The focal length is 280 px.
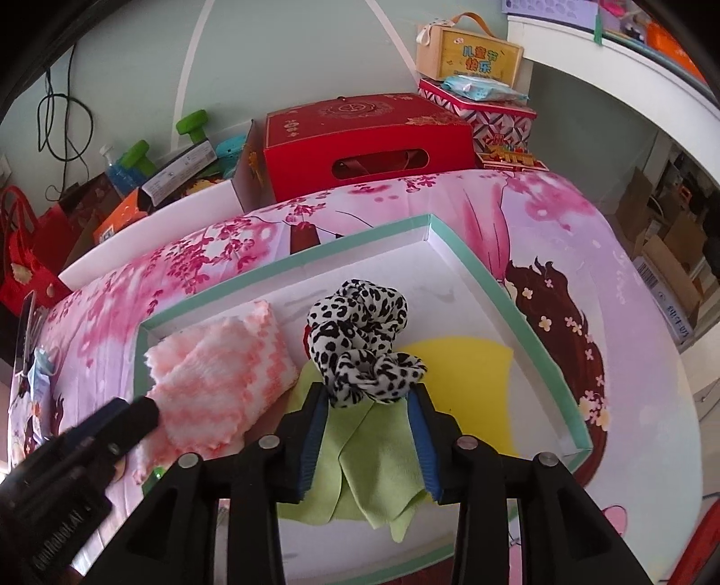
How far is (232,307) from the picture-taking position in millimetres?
229

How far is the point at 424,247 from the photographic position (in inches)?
9.83

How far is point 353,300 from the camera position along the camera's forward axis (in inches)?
5.91

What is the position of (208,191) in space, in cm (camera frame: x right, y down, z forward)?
(-20.3, -16.4, 29.1)

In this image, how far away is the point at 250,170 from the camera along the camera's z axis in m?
0.39

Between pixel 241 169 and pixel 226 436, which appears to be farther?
pixel 241 169

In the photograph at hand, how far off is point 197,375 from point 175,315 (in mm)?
113

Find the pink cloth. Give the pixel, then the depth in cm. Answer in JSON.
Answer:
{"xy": [221, 374], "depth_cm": 14.0}

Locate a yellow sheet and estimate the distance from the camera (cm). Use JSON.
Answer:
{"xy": [459, 378], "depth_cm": 15.3}

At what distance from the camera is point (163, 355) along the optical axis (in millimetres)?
143

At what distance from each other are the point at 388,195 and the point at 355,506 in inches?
11.88

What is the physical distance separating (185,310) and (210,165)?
1.094 ft

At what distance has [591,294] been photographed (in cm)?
20.6

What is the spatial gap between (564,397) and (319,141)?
40.9cm

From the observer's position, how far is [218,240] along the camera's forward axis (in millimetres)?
285

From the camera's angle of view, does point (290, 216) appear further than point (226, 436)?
Yes

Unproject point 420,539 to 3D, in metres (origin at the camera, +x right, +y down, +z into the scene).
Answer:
(0.034, 0.138, 0.129)

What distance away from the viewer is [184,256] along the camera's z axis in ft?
0.91

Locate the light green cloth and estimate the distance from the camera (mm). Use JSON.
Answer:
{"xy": [369, 473], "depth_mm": 130}

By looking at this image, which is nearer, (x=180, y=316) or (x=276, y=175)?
(x=180, y=316)

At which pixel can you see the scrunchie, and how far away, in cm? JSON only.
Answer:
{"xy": [360, 347], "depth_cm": 13.6}
